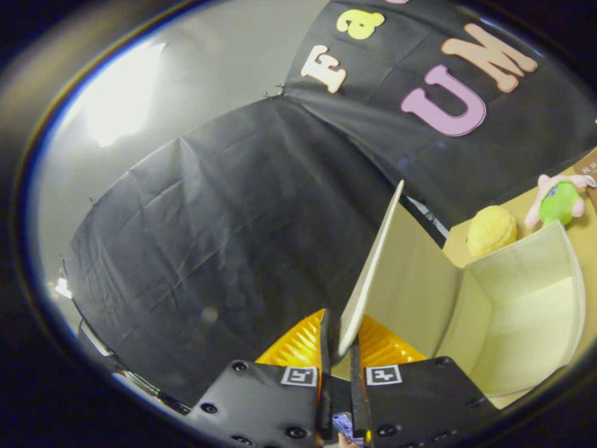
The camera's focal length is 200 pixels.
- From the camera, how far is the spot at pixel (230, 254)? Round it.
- 0.65 metres
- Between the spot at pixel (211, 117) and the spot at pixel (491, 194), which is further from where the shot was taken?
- The spot at pixel (211, 117)
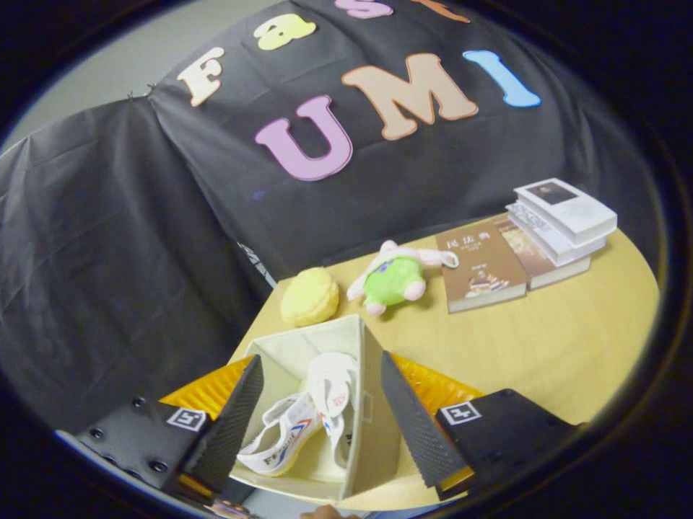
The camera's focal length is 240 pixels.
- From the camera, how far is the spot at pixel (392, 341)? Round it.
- 0.42 metres
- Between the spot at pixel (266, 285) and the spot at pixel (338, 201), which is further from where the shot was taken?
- The spot at pixel (266, 285)
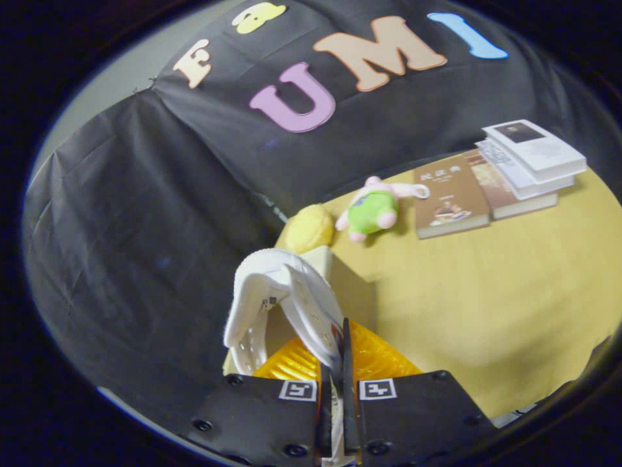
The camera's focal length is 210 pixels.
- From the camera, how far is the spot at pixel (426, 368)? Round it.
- 0.23 metres
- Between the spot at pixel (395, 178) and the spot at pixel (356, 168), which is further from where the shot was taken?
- The spot at pixel (356, 168)
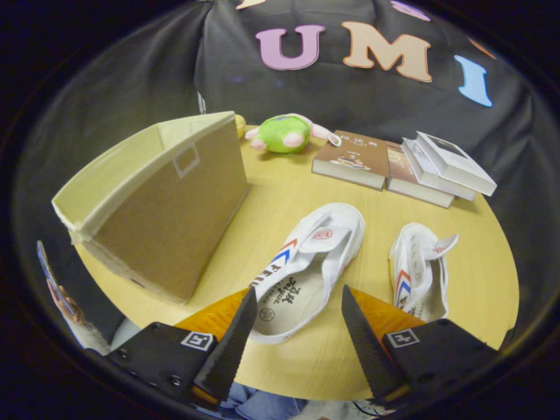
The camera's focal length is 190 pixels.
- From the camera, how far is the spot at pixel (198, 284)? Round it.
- 0.24 metres
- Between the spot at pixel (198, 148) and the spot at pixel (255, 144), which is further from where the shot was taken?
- The spot at pixel (255, 144)
